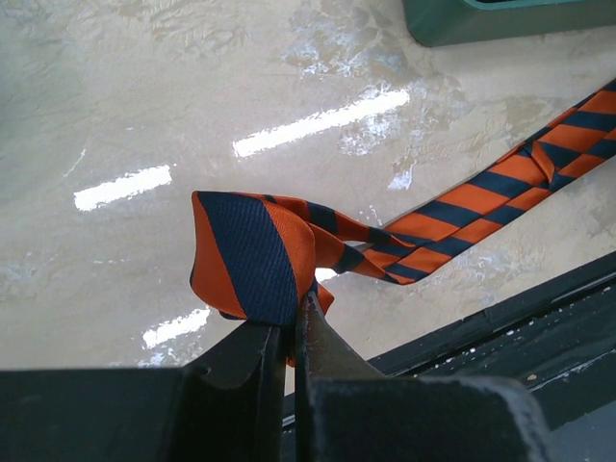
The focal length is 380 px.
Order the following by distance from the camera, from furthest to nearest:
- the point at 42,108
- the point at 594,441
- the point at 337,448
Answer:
the point at 594,441, the point at 42,108, the point at 337,448

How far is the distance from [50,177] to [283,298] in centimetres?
26.0

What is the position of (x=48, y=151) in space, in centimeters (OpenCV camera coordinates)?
(-19.9, -6.2, 27.8)

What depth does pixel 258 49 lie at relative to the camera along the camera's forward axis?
0.30 metres

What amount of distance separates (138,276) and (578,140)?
1.325ft

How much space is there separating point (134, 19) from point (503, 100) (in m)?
0.32

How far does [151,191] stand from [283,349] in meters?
0.25

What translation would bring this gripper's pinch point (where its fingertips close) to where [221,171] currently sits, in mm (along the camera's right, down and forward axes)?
(-66, -74, 153)

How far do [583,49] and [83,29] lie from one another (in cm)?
43.4

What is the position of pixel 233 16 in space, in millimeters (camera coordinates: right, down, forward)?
(-64, -172, 294)

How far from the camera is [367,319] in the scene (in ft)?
1.09

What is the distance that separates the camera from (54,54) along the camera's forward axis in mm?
274

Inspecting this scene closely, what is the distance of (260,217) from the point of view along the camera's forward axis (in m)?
0.12

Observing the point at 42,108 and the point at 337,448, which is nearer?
the point at 337,448

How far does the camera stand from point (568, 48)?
34.8 cm

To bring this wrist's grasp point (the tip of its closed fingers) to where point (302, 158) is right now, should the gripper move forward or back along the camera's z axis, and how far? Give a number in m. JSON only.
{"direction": "forward", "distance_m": 0.164}

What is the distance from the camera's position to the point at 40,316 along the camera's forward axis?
28.5 cm

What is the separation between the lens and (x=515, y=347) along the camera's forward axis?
1.173 feet

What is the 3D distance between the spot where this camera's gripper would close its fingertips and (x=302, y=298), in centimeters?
2.3

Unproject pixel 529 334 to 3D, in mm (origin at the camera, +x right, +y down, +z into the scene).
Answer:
(209, 97, 360)

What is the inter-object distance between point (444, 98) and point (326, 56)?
110 mm

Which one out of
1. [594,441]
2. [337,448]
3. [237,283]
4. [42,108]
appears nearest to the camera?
[337,448]

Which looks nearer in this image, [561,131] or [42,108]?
[42,108]

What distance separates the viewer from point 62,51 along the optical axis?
0.902 feet

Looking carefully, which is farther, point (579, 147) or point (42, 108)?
point (579, 147)

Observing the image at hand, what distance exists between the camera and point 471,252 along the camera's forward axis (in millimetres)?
346

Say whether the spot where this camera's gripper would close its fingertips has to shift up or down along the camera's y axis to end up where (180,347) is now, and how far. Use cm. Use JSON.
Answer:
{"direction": "down", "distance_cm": 6.9}
